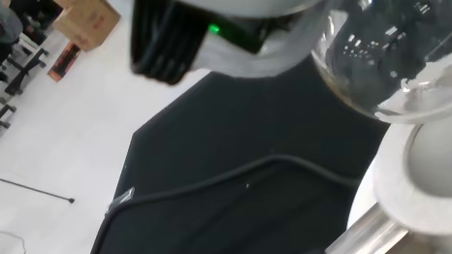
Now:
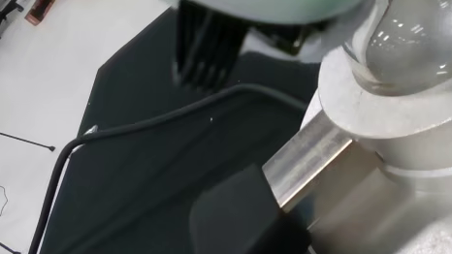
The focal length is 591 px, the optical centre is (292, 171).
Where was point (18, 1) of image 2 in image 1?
[41, 57]
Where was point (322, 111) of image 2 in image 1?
[377, 203]
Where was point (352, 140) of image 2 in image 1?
[408, 231]
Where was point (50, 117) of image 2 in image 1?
[70, 170]
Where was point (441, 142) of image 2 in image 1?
out of view
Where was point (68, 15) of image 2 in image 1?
[89, 72]
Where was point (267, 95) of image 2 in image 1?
[301, 165]
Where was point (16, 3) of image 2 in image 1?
[39, 59]
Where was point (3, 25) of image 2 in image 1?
[25, 80]
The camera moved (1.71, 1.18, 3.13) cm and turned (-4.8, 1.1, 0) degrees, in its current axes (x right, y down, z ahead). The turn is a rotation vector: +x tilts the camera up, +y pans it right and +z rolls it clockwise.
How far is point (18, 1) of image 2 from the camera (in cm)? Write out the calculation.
Same point in image 1: (41, 57)
Lens distortion: small
Corrected for the turn = (41, 57) rotated by (4.8, -1.1, 0) degrees = (22, 3)
Disparity in x = 22 - 18 = 4 px, too small to triangulate
Depth ≈ 513.8 cm
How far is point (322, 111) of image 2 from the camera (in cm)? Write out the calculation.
Same point in image 1: (377, 203)
Lens distortion: small
Corrected for the turn = (377, 203) rotated by (4.8, -1.1, 0) degrees = (365, 153)
Disparity in x = 365 - 322 = 43 px
Pixels from centre = 365 - 292 = 73 px
Depth = (focal length × move right - pixels from centre × move ahead) / disparity = (591 × 1.71 - 73 × 3.13) / 43 = (1010.61 - 228.49) / 43 = 782.12 / 43 = 18.2 cm
